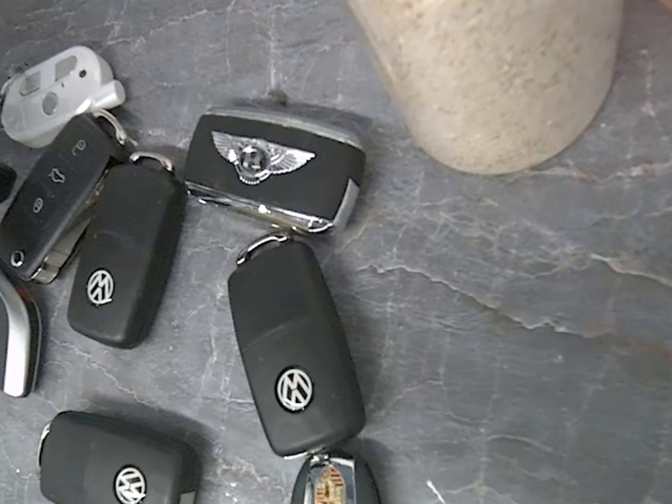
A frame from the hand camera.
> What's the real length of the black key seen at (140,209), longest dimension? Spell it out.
Seven centimetres
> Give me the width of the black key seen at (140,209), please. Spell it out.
Three centimetres
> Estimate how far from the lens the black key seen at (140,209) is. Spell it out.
Twenty-three centimetres
